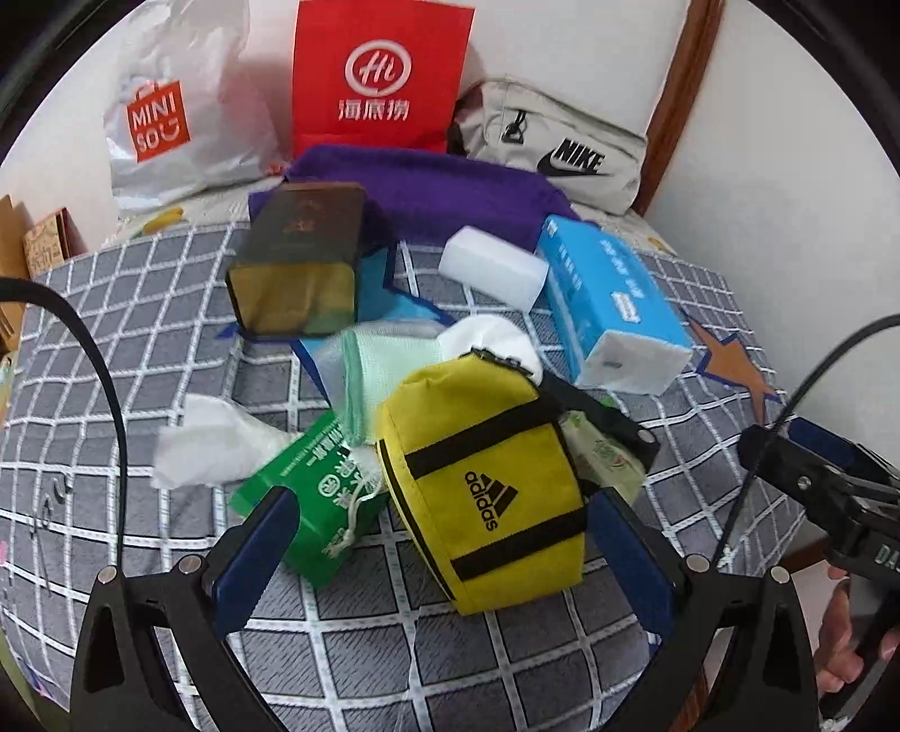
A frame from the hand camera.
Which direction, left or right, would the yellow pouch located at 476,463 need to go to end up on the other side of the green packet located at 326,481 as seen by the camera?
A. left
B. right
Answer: A. left
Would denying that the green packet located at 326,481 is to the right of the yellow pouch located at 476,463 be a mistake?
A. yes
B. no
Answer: B. no
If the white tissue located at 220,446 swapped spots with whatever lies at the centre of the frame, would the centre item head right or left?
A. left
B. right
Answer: A. left
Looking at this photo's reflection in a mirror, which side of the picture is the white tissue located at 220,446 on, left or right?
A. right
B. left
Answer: A. right
